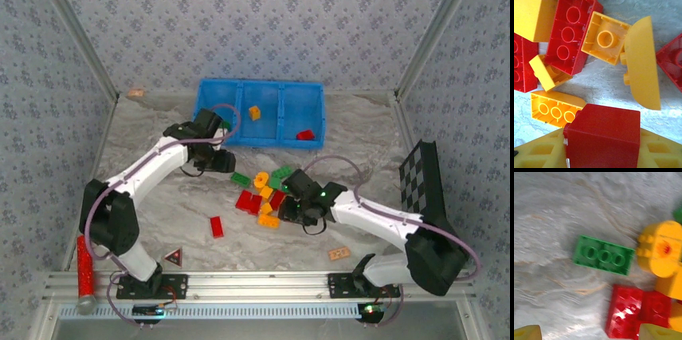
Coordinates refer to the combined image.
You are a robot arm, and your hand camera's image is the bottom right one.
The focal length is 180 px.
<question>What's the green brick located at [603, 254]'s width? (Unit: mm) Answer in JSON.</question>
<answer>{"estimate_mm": 31}</answer>
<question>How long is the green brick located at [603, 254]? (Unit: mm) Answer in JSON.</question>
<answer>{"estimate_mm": 65}</answer>
